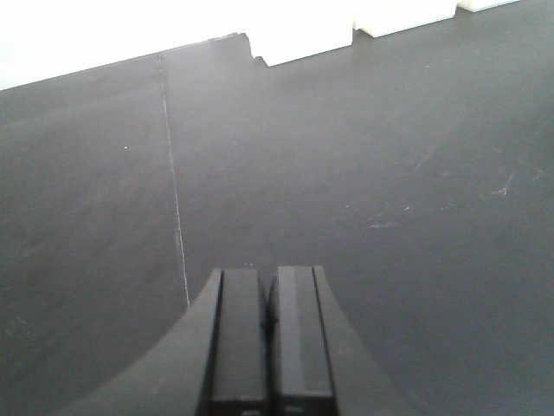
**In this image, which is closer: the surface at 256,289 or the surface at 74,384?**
The surface at 256,289

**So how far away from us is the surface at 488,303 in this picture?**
About 10.0 inches

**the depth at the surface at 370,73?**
About 20.9 inches

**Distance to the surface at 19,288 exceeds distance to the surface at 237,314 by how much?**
About 9.3 inches

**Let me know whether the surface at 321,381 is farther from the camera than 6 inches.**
No

